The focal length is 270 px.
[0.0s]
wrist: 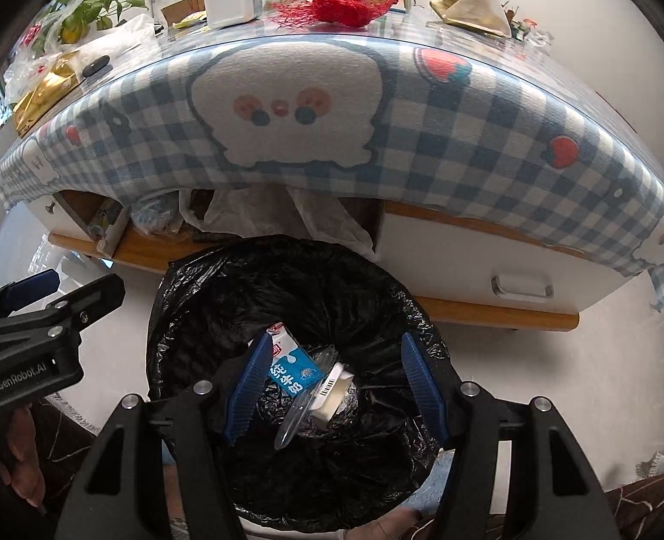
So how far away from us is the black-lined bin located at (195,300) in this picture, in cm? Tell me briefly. Roughly 24.1 cm.
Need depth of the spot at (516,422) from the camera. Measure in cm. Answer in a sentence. The spot at (516,422) sits about 5.5 cm away.
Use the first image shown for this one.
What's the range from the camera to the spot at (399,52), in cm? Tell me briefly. Approximately 8.1 cm.
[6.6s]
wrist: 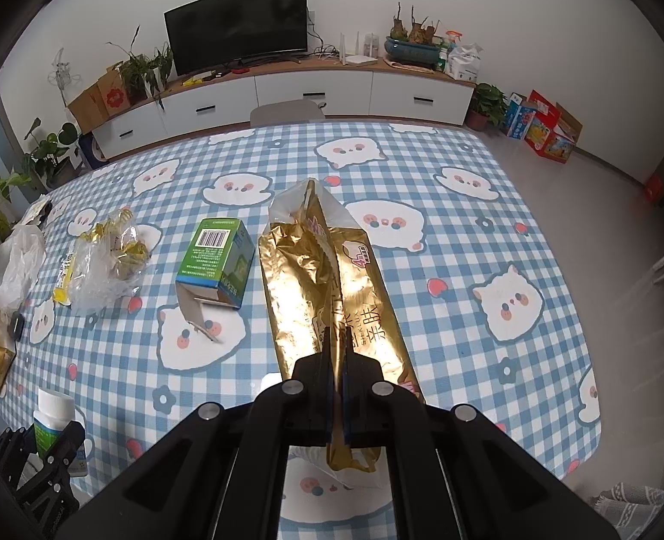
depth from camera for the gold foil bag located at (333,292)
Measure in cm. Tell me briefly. About 12.8 cm from the camera.
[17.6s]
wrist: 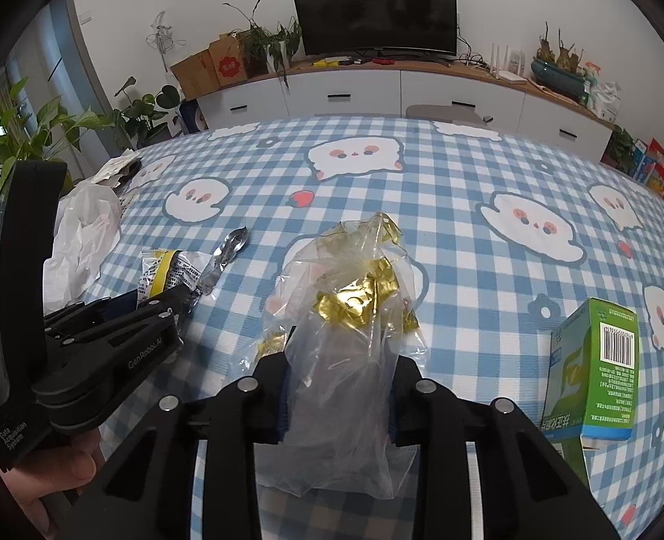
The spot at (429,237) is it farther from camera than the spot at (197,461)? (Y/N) Y
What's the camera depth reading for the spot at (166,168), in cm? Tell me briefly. 33.1 cm, roughly.
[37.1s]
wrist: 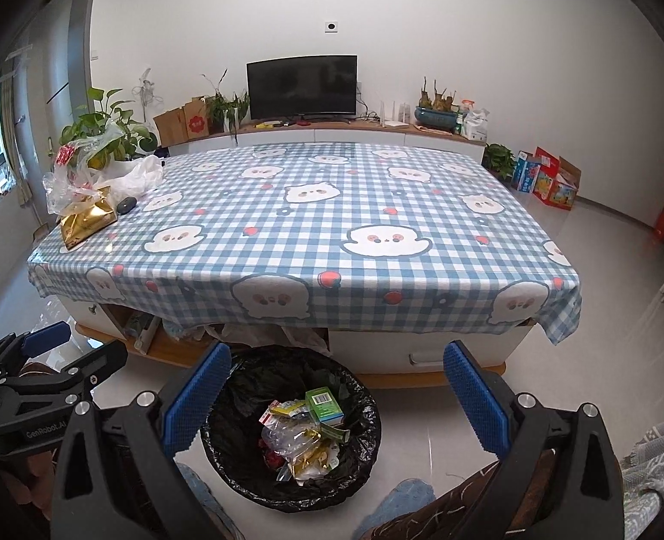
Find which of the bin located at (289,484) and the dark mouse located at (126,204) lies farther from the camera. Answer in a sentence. That would be the dark mouse.
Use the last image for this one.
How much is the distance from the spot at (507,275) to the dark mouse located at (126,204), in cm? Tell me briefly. Close to 74.8 cm.
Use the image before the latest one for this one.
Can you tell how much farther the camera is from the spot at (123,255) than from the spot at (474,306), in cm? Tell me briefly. Looks like 8.4 cm.
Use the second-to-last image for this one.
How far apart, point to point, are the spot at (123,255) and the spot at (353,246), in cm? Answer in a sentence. It's about 27.5 cm.
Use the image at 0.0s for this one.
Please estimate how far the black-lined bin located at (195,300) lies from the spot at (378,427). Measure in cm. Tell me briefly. Somewhere around 24.5 cm.
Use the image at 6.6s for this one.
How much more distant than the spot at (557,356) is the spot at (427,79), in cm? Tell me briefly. Around 81.2 cm deeper.
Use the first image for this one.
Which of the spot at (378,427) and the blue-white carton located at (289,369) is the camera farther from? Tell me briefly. the blue-white carton located at (289,369)
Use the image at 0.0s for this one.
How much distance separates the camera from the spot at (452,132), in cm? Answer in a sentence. The spot at (452,132) sits about 10.4 cm away.
